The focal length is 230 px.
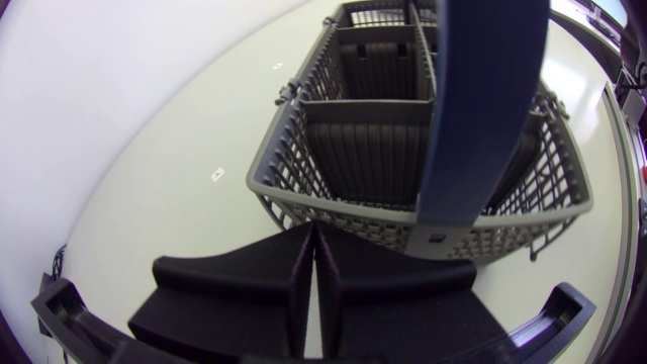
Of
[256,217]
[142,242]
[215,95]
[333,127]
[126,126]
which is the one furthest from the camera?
[126,126]

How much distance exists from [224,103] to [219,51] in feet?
0.960

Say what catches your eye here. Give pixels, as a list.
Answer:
- handle [485,100]
- basket [335,217]

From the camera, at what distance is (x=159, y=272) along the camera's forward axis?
0.120ft

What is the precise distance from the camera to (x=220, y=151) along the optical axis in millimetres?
298

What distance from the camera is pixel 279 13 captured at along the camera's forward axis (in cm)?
61.5

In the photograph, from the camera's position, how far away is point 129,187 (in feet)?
1.089

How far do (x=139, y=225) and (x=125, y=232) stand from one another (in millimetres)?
44

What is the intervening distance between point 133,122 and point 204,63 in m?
0.250

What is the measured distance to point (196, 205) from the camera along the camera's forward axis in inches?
9.98

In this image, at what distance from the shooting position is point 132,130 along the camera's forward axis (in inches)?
17.84

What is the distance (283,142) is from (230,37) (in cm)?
58.4

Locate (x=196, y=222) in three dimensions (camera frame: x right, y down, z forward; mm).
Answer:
(-138, 68, 239)

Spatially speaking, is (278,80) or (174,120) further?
(174,120)

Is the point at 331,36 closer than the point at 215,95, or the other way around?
the point at 331,36

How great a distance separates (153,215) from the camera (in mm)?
268

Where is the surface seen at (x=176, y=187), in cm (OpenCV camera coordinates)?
(-19.7, 3.2, 28.5)

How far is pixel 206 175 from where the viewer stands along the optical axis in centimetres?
27.8
